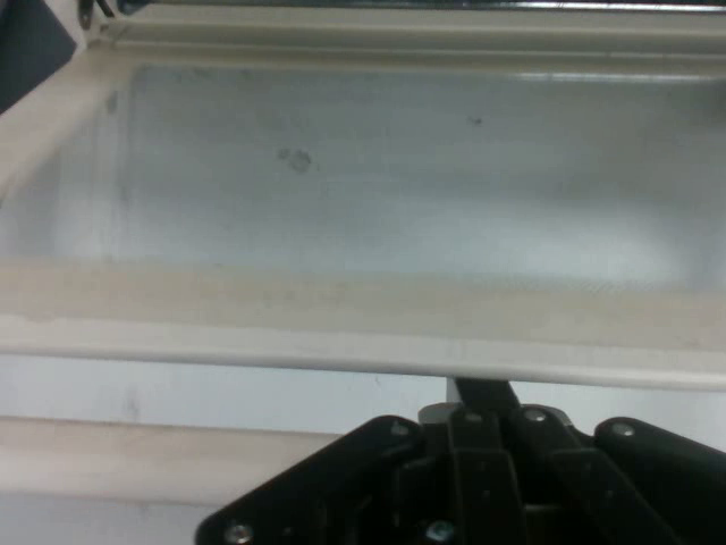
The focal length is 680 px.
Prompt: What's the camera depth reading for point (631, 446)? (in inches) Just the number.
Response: 5.0

